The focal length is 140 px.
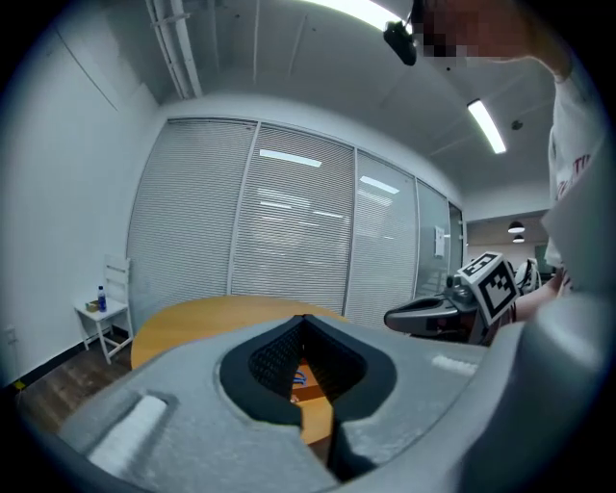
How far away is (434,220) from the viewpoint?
6.247ft

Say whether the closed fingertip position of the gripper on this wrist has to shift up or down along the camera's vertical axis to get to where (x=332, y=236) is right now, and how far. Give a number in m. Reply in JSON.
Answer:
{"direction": "up", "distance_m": 0.136}

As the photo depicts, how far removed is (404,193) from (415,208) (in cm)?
28.6

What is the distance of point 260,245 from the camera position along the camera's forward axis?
3.961 feet

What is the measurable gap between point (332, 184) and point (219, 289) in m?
1.450

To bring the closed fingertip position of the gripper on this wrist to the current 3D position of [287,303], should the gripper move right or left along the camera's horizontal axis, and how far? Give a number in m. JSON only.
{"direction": "left", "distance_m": 0.147}

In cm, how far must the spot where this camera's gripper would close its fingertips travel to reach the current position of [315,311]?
86.4

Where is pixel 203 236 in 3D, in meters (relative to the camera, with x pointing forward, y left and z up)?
(1.079, 0.874, 0.072)

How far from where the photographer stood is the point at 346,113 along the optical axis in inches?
59.76

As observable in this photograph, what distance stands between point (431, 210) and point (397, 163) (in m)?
0.976

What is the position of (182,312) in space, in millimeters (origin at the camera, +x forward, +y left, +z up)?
(560, 626, -341)

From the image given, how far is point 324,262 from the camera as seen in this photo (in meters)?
1.366

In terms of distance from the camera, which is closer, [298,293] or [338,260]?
[298,293]

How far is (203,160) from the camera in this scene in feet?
3.559

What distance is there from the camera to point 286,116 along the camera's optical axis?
1.311 m

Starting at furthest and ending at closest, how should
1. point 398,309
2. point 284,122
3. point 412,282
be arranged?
point 412,282 → point 284,122 → point 398,309

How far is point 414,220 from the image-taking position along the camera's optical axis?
1.749 m

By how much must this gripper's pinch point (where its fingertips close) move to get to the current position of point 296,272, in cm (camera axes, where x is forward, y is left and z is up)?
(117.8, 9.7, -19.1)

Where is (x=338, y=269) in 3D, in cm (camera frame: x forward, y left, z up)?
(140.2, -31.0, -24.0)

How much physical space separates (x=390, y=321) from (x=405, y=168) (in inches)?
95.31

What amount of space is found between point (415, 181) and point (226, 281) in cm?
271.2

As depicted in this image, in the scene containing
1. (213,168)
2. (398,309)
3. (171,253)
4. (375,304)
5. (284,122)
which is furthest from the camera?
(375,304)

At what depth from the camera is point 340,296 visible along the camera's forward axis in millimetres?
1403

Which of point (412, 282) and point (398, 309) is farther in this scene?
point (412, 282)

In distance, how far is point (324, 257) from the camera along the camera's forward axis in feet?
4.485

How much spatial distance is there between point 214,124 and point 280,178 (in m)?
0.985

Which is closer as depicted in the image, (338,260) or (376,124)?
(338,260)
